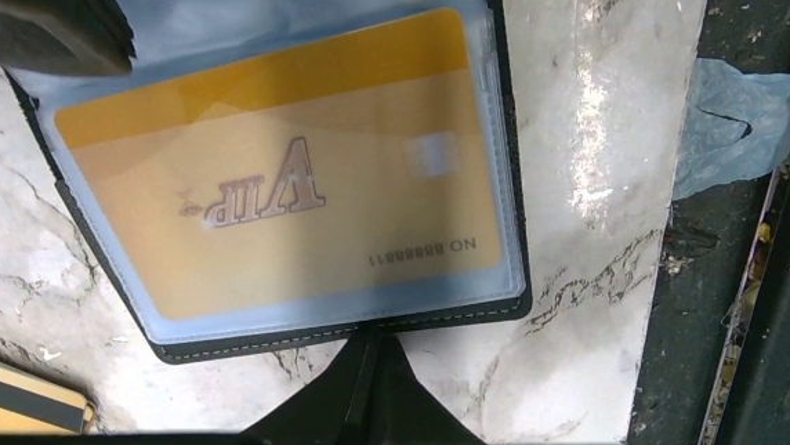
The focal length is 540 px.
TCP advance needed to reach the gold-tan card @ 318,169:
1.0 centimetres
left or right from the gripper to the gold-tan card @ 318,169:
left
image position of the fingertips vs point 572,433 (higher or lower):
higher
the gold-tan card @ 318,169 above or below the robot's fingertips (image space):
above
